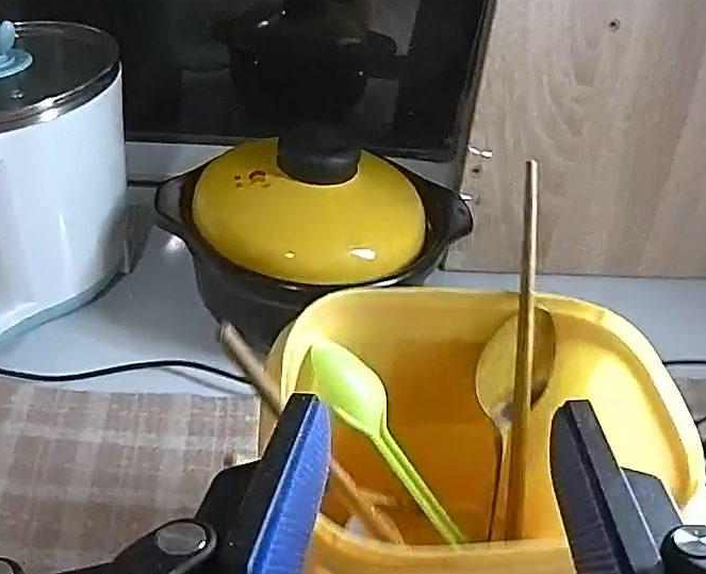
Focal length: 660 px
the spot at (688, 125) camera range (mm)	447
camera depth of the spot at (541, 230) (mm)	487
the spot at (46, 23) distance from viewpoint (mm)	408
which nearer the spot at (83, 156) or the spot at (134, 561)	spot at (134, 561)
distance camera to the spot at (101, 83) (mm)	351
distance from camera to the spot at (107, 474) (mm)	319
